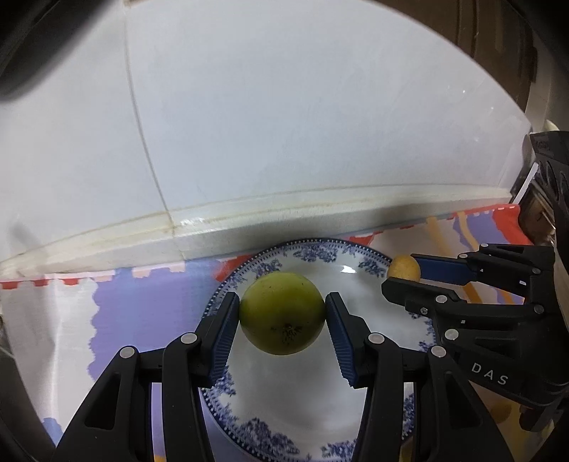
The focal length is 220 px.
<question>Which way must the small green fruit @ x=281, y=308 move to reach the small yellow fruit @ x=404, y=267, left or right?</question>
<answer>Right</answer>
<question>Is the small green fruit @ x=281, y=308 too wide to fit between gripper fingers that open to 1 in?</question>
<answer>Yes</answer>
